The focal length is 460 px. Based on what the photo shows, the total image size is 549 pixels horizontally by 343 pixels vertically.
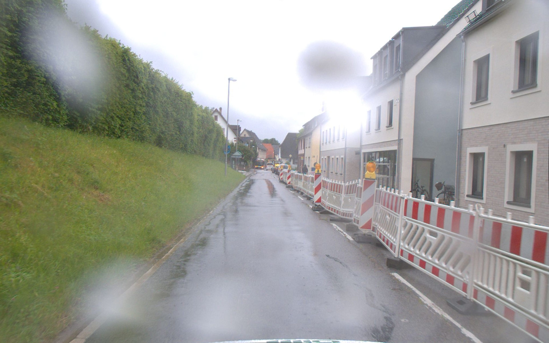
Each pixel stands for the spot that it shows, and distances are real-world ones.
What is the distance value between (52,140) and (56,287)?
573cm

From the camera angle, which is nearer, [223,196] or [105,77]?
[105,77]

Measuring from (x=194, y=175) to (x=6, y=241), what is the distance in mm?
17974

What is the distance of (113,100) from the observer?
17177 mm

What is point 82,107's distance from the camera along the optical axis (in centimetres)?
1508

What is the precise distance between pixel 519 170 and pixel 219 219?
8.33 m

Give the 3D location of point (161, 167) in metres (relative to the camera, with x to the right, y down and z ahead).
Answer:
(-4.25, -0.04, 16.65)

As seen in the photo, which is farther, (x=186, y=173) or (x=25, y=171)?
(x=186, y=173)

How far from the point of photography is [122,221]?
27.8 ft

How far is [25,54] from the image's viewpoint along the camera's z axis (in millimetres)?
11445

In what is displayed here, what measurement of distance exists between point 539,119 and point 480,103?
3187mm

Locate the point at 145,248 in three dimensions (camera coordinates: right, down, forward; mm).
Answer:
(-2067, 1174, 7160)

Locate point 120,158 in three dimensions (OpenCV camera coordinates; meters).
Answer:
(-4.58, -0.27, 13.32)

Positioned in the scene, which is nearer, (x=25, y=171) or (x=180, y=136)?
(x=25, y=171)

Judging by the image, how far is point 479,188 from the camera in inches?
593

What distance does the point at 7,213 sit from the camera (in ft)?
19.0

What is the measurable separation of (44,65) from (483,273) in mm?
11903

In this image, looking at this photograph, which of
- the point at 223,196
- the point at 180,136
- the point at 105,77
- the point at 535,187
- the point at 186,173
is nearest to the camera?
the point at 535,187

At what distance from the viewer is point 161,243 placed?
8324 mm

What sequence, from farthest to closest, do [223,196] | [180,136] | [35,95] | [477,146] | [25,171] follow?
1. [180,136]
2. [223,196]
3. [477,146]
4. [35,95]
5. [25,171]

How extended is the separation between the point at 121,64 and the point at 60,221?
43.6 ft

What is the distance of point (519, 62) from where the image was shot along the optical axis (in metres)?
12.5

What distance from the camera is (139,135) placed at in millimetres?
22214
